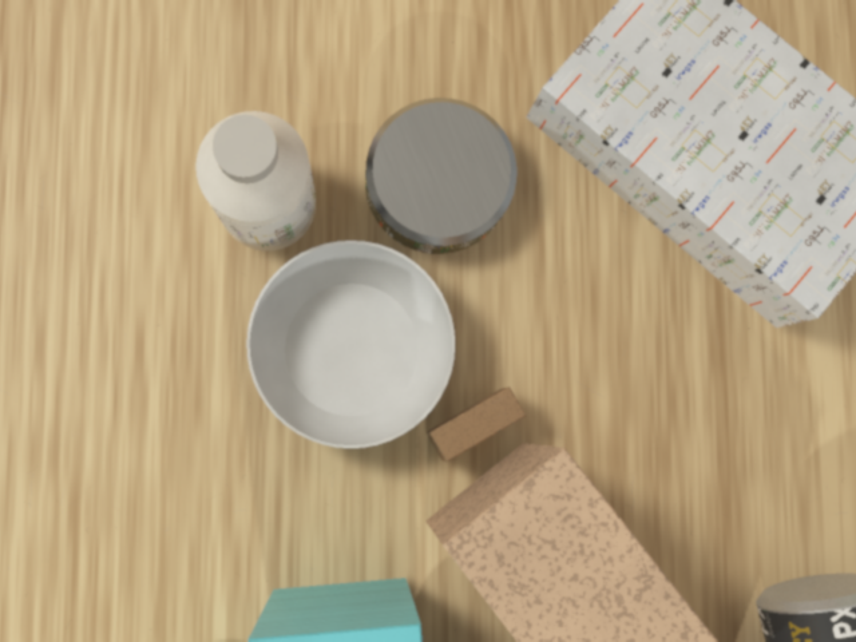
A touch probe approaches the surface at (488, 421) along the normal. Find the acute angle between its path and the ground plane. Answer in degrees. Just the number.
90
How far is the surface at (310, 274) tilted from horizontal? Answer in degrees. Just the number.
63
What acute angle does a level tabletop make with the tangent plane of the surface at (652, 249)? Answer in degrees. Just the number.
0
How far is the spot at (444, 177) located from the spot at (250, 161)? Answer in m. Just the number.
0.13
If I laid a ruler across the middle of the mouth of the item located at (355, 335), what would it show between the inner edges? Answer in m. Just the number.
0.11
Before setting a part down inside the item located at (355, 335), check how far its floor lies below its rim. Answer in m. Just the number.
0.04
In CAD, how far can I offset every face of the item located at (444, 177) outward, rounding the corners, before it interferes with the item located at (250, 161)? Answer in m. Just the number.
0.03
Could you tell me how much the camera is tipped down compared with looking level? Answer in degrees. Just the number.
83
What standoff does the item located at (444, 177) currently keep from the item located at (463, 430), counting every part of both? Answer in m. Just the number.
0.08
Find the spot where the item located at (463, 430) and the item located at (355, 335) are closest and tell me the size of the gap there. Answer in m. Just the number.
0.01
